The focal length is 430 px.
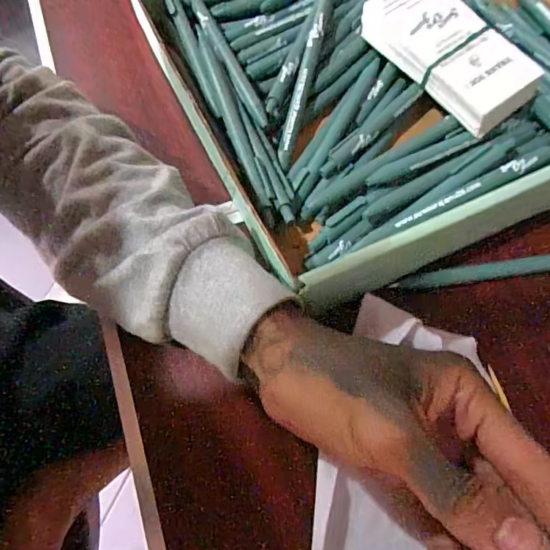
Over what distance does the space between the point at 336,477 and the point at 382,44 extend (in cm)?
27.5

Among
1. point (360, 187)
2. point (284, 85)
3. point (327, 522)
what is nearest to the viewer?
point (327, 522)

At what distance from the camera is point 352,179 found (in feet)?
0.902

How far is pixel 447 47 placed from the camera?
0.284 metres

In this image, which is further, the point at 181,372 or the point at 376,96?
the point at 376,96

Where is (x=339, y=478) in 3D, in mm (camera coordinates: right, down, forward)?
(34, 107, 215)

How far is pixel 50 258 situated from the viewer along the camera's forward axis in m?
0.272

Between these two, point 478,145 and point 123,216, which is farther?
point 478,145

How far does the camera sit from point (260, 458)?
224 mm

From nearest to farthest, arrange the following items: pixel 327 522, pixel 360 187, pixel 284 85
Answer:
pixel 327 522 < pixel 360 187 < pixel 284 85

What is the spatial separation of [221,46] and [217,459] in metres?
0.277

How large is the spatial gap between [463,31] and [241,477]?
30.2cm

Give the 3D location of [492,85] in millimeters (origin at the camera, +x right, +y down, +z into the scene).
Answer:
(131, -113, 271)

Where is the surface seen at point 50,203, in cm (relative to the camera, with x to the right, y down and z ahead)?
(-12.3, -3.8, 24.3)

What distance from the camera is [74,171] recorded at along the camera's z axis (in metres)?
0.241

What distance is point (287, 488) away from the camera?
21.8cm

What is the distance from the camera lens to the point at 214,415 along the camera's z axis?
22.9cm

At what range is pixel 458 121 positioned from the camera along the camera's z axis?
280 mm

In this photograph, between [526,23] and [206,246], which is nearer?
[206,246]

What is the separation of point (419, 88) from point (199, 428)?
0.254 m

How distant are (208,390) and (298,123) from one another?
0.185m

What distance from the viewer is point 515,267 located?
0.255 meters
